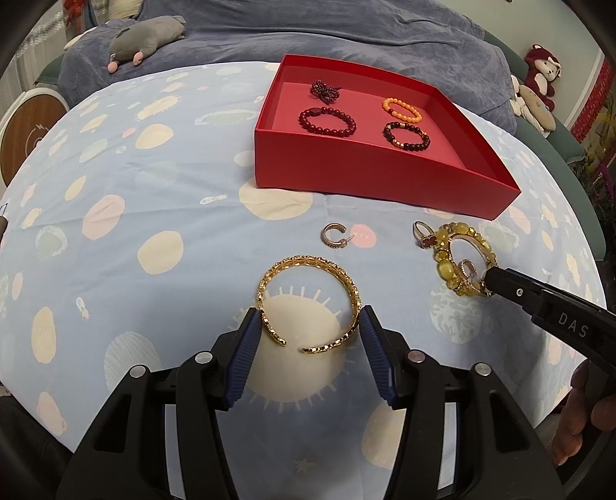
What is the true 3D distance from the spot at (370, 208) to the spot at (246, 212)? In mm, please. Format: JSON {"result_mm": 92}
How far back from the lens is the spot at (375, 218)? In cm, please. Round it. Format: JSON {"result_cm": 17}
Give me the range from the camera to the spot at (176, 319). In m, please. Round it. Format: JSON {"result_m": 0.12}
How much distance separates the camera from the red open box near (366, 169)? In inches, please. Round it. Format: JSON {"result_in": 6}
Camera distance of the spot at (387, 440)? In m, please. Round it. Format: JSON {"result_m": 0.10}
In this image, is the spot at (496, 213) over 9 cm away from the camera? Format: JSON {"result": true}
